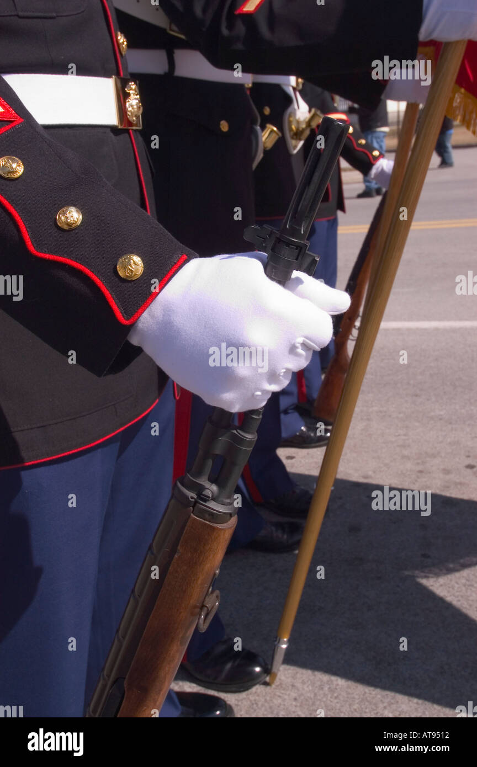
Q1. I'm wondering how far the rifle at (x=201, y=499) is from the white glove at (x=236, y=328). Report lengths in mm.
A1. About 227 mm

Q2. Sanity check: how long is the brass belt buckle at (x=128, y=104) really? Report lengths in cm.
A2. About 5.8 cm

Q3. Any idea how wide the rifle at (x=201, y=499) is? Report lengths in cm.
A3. About 6.8 cm

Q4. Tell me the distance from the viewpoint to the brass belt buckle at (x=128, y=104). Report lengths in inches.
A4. About 55.9 in

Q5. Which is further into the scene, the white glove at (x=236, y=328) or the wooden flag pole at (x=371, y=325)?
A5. The wooden flag pole

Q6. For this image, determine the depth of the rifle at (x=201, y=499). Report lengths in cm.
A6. About 133.7 cm

